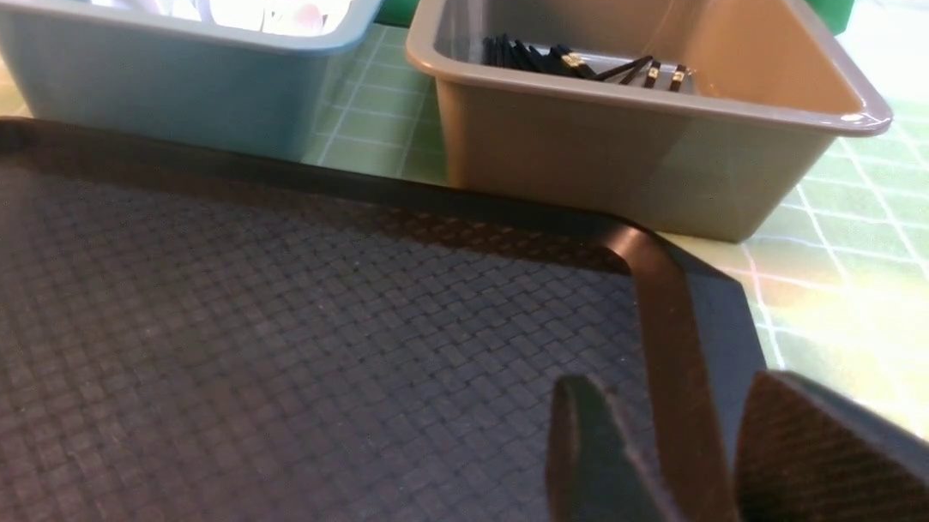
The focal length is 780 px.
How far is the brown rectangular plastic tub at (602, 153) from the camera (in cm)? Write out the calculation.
Real size ≈ 20.9 cm
Edges: (406, 43), (891, 119)
Size in pixels = √((891 − 406)² + (119 − 43)²) = 491 px
Depth = focal length × real size / size in pixels = 780 × 20.9 / 491 = 33.2 cm
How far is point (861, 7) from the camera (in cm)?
70.0
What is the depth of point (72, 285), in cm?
33.8
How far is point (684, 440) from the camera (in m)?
0.269
